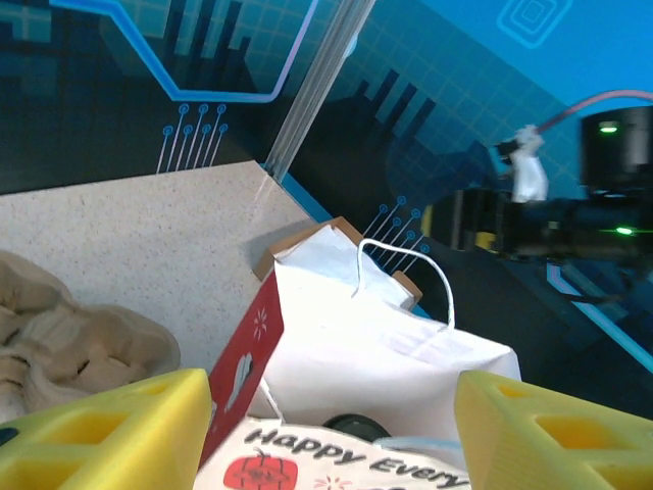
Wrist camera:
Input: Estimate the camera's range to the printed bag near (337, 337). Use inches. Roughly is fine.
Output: 13 in
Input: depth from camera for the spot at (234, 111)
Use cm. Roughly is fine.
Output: 70 cm
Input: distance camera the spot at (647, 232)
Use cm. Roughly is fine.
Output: 31 cm
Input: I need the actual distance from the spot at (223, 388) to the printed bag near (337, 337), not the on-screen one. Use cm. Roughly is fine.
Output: 9 cm
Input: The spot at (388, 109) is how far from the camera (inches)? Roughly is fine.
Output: 28 in
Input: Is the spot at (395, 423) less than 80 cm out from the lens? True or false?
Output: True
